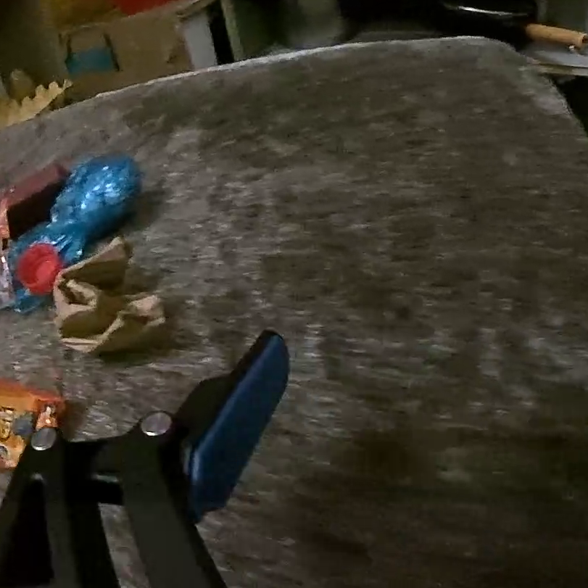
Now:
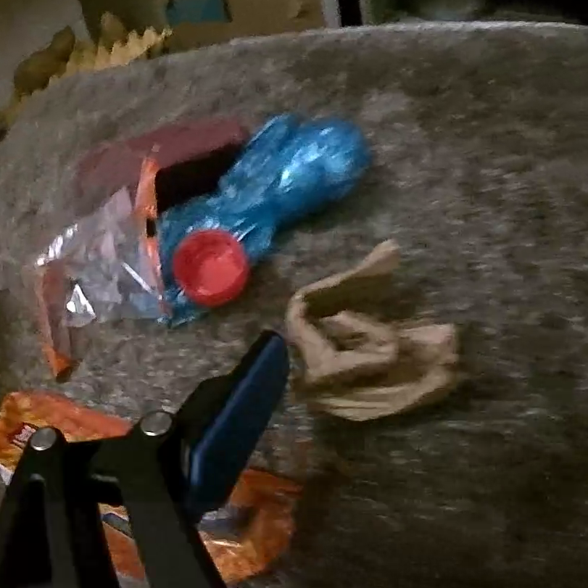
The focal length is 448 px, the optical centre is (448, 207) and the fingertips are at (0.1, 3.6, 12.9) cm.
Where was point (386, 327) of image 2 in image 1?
[97, 290]
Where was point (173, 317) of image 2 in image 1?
[23, 307]
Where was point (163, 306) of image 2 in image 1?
[16, 299]
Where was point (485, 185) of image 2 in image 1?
[225, 195]
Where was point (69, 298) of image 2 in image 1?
out of view
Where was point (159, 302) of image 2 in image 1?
[13, 296]
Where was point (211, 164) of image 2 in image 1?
[45, 200]
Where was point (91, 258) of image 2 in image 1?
out of view
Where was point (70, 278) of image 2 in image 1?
out of view
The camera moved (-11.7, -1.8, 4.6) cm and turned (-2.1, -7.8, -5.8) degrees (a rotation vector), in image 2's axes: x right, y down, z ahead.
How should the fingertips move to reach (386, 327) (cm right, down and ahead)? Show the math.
In image 1: (97, 290)
Lens distortion: too large to triangulate
Depth by eye ≈ 12.1 cm
Right of the camera ≈ -1.7 cm
Down from the camera ≈ 3.4 cm
From the fingertips = (right, down, depth) - fingertips = (-1.7, 3.4, 12.1) - (0.1, 3.6, 12.9) = (-1.8, -0.2, -0.8) cm
Between the fingers? yes
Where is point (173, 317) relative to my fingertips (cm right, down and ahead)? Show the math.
In image 1: (23, 307)
Lens distortion: too large to triangulate
Depth by eye ≈ 15.6 cm
Right of the camera ≈ -11.4 cm
Down from the camera ≈ 4.5 cm
From the fingertips = (right, down, depth) - fingertips = (-11.4, 4.5, 15.6) - (0.1, 3.6, 12.9) = (-11.5, 0.9, 2.7) cm
Between the fingers? no
